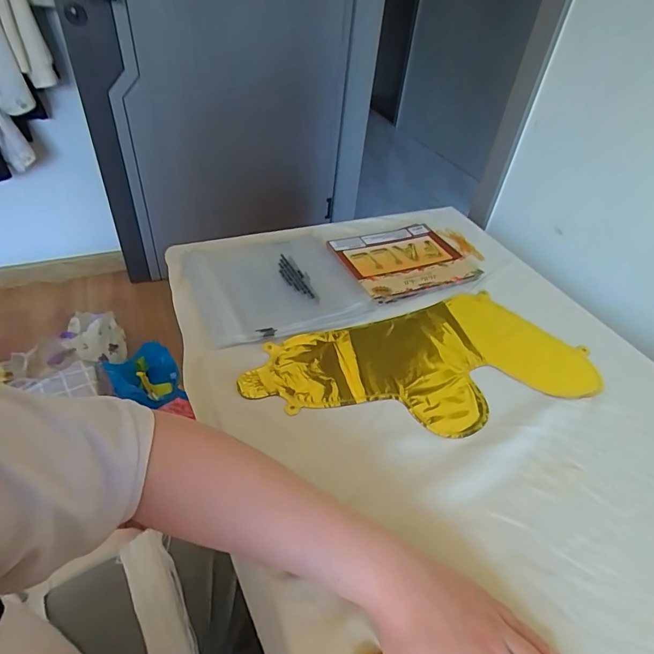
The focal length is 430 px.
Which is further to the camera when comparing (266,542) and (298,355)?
(298,355)

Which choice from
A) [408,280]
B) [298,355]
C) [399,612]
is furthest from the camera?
[408,280]

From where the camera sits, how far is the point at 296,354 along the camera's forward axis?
52.9cm

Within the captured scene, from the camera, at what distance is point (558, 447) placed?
18.30 inches

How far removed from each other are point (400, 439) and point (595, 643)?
0.714 ft

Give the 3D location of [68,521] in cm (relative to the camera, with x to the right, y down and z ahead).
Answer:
(-16.7, 12.5, 27.7)

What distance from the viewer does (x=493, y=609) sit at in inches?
12.75

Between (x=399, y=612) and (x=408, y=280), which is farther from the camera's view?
(x=408, y=280)

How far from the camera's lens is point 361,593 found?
1.007ft

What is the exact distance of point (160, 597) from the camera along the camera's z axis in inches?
20.04

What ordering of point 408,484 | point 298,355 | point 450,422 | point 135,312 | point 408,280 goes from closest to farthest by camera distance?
point 408,484, point 450,422, point 298,355, point 408,280, point 135,312

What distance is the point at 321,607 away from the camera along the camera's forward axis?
1.086 ft

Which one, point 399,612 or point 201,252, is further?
point 201,252

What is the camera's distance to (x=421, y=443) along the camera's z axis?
455 mm

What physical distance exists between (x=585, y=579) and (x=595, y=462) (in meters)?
0.129

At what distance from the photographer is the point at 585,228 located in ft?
2.776

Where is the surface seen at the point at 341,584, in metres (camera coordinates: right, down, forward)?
(0.010, 0.185, 0.310)

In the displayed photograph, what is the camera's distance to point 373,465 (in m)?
0.420

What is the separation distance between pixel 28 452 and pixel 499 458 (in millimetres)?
410

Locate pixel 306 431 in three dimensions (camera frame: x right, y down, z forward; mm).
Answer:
(-21, 108, 445)

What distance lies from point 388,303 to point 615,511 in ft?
1.145

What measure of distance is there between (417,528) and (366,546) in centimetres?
8.1

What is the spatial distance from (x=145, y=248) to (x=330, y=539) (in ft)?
5.539
